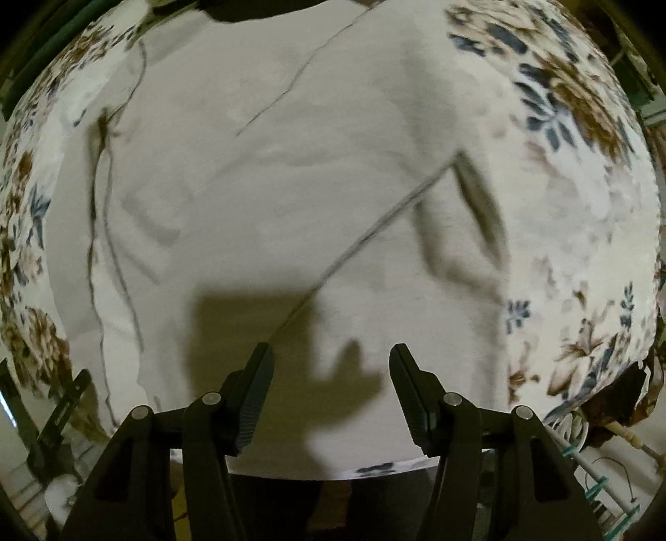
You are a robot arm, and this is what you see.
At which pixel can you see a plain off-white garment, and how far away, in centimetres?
column 291, row 187, 15.2 cm
